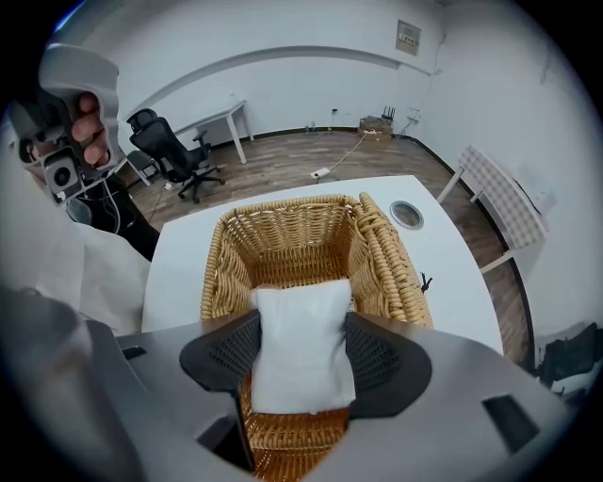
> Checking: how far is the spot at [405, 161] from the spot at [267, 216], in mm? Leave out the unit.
2644
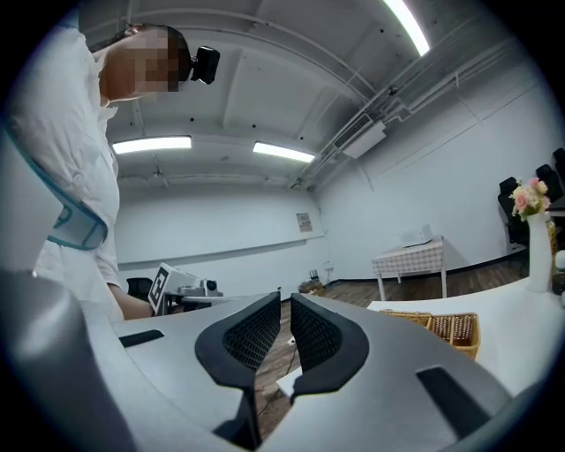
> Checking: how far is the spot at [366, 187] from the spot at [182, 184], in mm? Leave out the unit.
4276
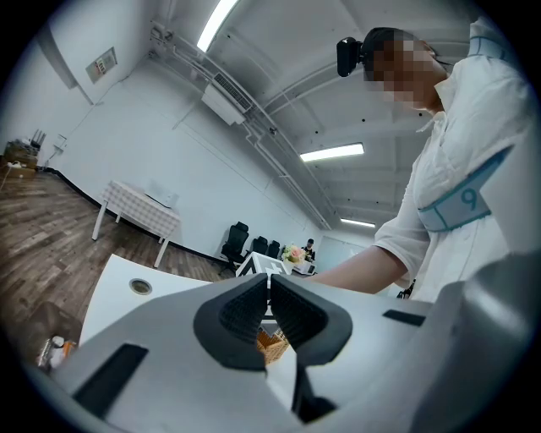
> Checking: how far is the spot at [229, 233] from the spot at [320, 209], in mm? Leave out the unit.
3853
